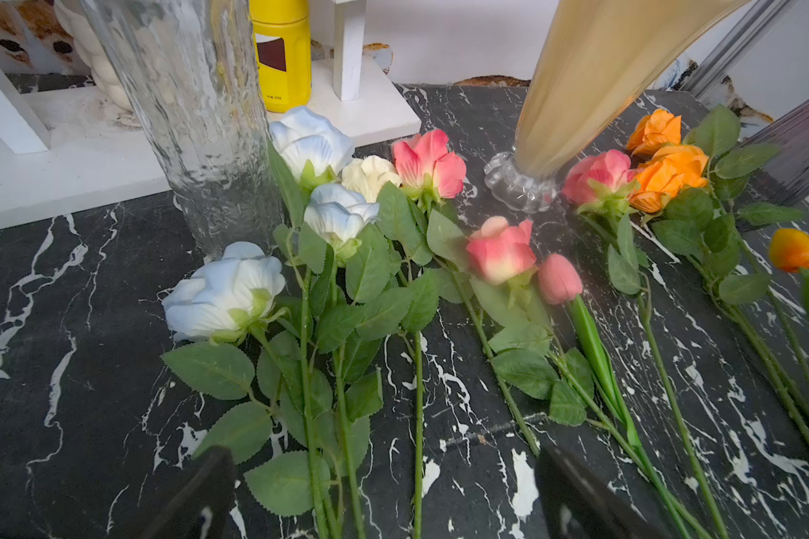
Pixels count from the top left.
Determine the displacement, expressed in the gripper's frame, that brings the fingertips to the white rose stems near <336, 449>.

3.7 centimeters to the left, 11.7 centimeters down and 9.3 centimeters forward

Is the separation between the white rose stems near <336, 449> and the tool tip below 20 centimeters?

yes

